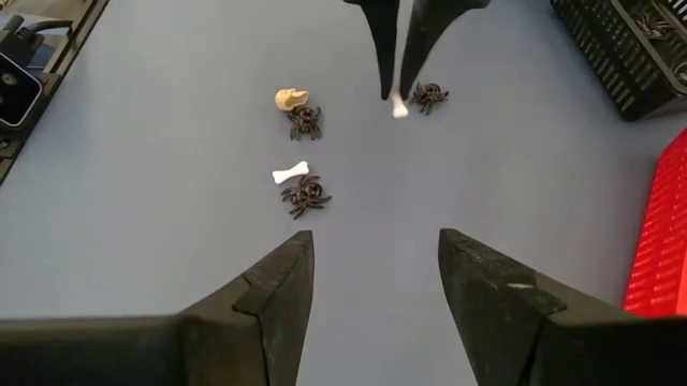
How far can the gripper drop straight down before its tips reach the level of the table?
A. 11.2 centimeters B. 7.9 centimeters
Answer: A.
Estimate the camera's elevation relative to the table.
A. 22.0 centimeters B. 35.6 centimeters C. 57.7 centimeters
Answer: A.
